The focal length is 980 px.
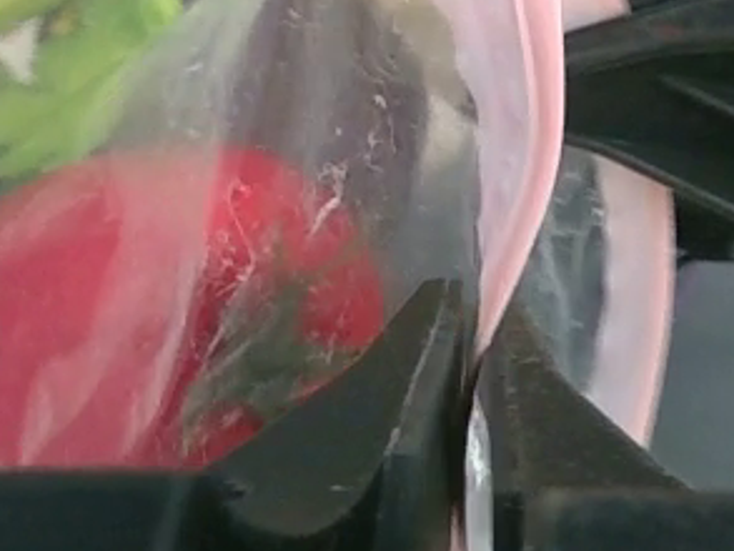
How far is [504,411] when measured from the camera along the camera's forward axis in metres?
0.10

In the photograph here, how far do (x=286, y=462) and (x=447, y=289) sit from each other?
60 millimetres

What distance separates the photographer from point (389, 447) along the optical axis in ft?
0.29

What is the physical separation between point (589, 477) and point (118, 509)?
4.8 centimetres

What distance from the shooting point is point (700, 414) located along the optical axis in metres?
0.71

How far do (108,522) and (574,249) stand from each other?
166mm

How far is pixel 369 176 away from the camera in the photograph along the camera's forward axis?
16.1 cm

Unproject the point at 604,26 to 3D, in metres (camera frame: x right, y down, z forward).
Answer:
(0.041, -0.043, 0.163)

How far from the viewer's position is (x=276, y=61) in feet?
0.54

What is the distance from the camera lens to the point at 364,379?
10.7 centimetres

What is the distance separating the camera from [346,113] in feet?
0.54

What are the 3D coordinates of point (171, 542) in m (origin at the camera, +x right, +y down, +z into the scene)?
(-0.008, 0.011, 0.041)

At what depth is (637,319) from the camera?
199 mm

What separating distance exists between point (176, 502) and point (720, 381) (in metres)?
0.74

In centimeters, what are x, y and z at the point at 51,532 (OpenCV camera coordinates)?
(-1.1, 0.9, 3.7)

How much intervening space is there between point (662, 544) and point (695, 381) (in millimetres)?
713

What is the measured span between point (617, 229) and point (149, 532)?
171mm

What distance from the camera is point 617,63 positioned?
6.45 inches
